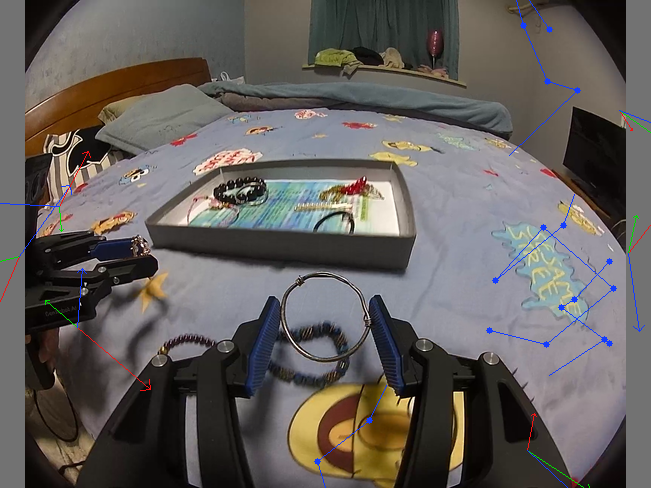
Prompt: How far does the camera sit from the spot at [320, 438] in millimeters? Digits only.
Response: 99

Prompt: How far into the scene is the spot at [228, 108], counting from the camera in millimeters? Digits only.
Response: 1100

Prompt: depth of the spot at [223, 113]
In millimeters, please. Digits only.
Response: 1032

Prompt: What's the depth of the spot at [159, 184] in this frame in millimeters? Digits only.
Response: 402

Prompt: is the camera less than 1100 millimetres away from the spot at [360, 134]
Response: Yes.

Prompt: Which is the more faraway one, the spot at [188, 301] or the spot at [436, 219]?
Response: spot at [436, 219]

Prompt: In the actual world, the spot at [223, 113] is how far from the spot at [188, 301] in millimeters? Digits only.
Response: 1228

